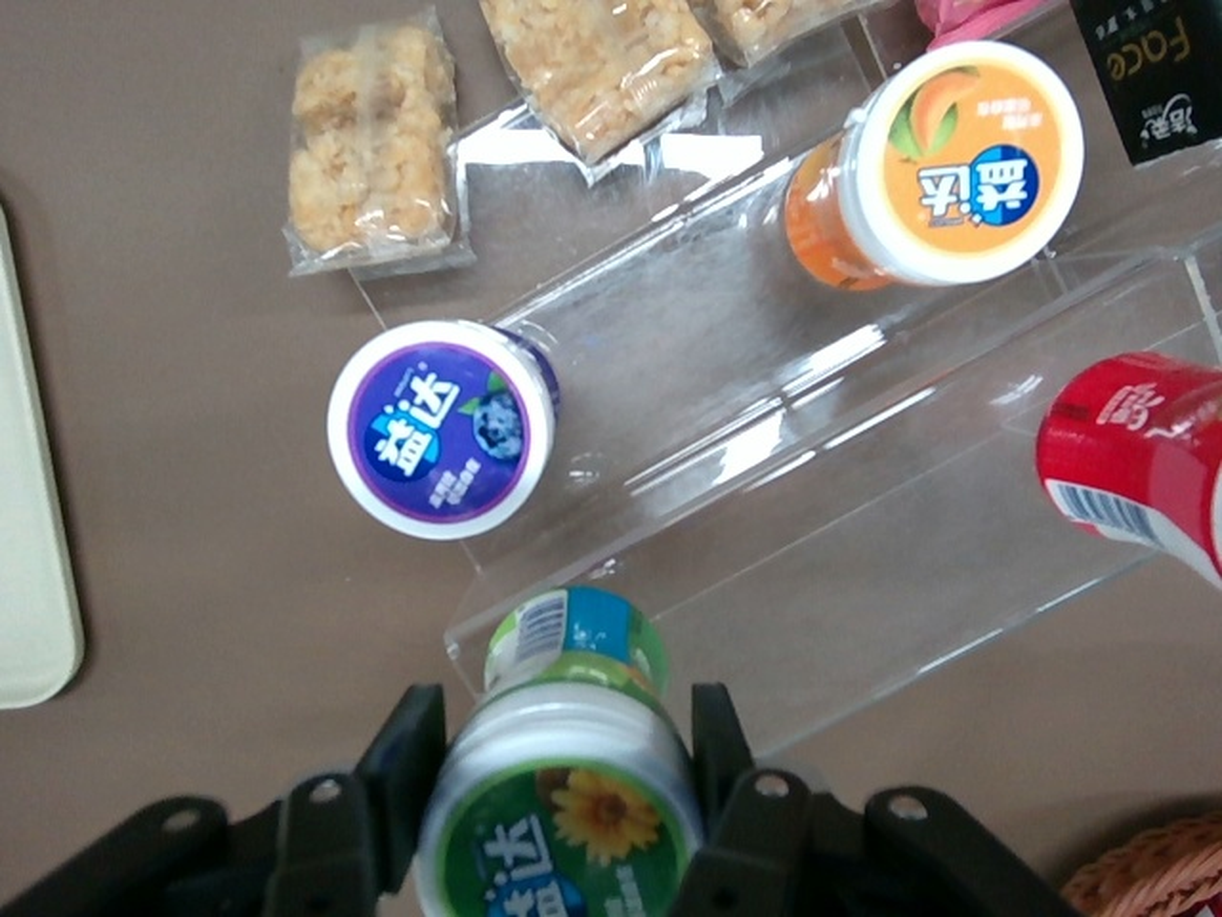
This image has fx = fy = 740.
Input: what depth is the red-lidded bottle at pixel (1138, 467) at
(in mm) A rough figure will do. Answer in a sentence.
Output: The red-lidded bottle at pixel (1138, 467) lies at roughly 163 millimeters from the camera.
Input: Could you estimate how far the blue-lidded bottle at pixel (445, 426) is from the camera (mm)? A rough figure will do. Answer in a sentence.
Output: Measured from the camera, the blue-lidded bottle at pixel (445, 426) is 181 millimeters away.
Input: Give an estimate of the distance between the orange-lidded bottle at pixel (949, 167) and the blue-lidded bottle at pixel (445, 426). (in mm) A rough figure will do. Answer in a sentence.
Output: The distance separating the orange-lidded bottle at pixel (949, 167) and the blue-lidded bottle at pixel (445, 426) is roughly 135 millimeters.
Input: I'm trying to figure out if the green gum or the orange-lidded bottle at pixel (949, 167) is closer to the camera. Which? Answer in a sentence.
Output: Between the green gum and the orange-lidded bottle at pixel (949, 167), the one closer to the camera is the green gum.
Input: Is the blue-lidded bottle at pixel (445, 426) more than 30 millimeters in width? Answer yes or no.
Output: Yes
